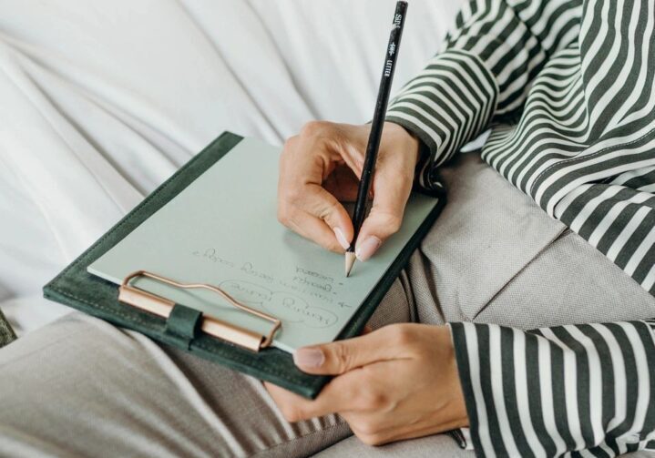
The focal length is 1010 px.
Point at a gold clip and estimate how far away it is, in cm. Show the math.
Location: (208, 321)
Endpoints: (120, 285), (271, 336)
Apparent size = √((271 - 120)² + (336 - 285)²) = 159 px
Physical size ≈ 10.0 cm
Distance from the camera = focal length × physical size / apparent size = 1010 × 10.0 / 159 = 63.5 cm
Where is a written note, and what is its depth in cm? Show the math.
Location: (252, 253)
Endpoints: (132, 231), (378, 278)
Apparent size = √((378 - 132)² + (278 - 231)²) = 250 px
Physical size ≈ 17.2 cm
Distance from the camera = focal length × physical size / apparent size = 1010 × 17.2 / 250 = 69.5 cm
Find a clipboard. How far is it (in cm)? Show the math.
Location: (193, 320)
Endpoints: (62, 271), (365, 323)
Apparent size = √((365 - 62)² + (323 - 271)²) = 307 px
Physical size ≈ 19.6 cm
Distance from the camera = focal length × physical size / apparent size = 1010 × 19.6 / 307 = 64.5 cm
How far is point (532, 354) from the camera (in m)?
0.65
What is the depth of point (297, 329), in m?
0.64
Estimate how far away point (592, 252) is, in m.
0.73
